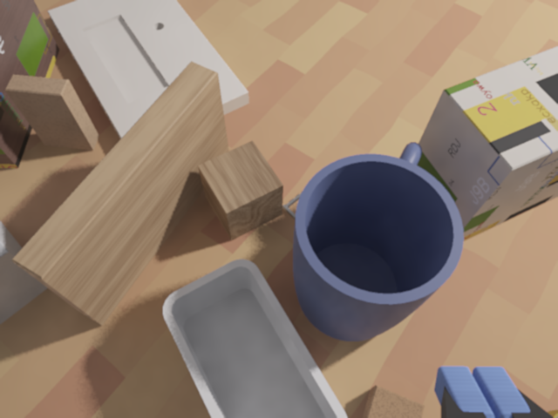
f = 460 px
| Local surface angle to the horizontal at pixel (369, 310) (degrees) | 90 deg |
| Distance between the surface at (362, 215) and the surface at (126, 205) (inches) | 5.3 inches |
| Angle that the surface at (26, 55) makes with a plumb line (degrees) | 0 deg |
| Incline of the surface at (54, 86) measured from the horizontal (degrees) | 0 deg |
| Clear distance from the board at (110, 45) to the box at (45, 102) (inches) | 0.5 inches |
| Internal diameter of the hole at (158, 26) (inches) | 0.4 inches |
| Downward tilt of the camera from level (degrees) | 62 deg |
